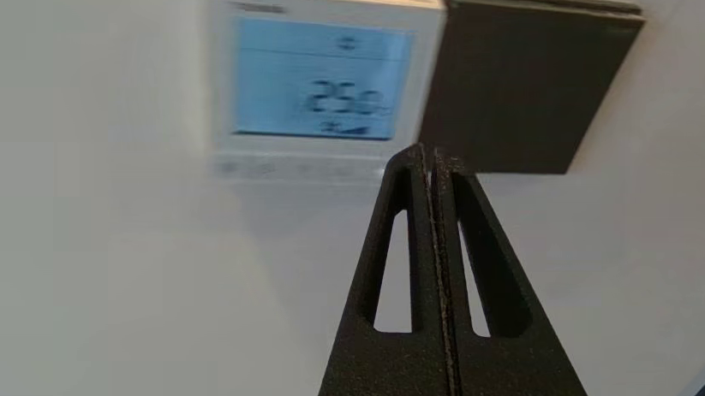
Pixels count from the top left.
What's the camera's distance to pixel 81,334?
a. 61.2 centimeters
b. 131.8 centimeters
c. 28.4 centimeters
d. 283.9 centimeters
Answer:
c.
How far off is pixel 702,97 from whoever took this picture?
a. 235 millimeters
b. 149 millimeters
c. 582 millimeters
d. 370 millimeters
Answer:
a.
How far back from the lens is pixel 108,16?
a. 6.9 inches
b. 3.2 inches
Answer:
a.
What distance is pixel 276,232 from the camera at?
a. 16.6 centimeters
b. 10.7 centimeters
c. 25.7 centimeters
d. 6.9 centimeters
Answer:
c.
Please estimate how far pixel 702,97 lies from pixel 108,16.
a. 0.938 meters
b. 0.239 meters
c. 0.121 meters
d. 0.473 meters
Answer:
b.
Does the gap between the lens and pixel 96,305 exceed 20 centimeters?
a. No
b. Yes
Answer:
b.
